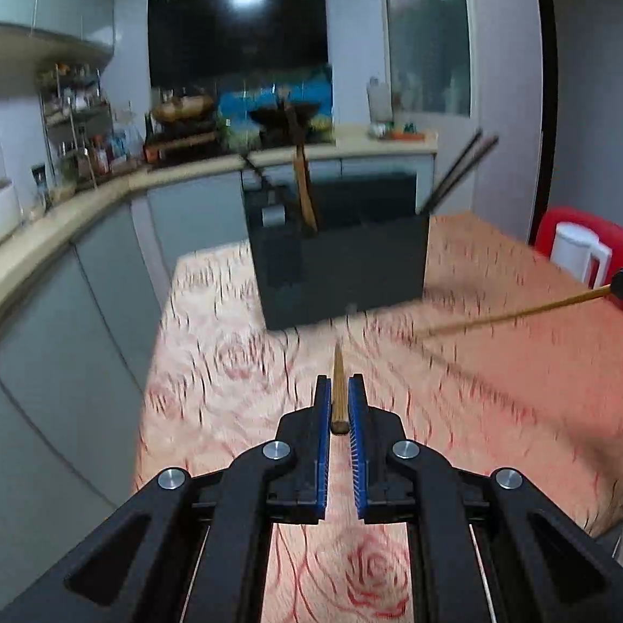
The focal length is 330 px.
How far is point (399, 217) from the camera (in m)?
0.406
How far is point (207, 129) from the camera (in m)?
1.087
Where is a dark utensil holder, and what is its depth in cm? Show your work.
Position in the image: (363, 262)
Edges: (331, 179), (351, 313)
Span in the image = sqrt((351 - 331)**2 + (313 - 179)**2) = 135 px
Actual span ~ 16.2 cm
Distance from the camera = focal length * actual span / span in the image = 330 * 16.2 / 135 = 39.6 cm
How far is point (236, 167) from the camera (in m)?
1.069
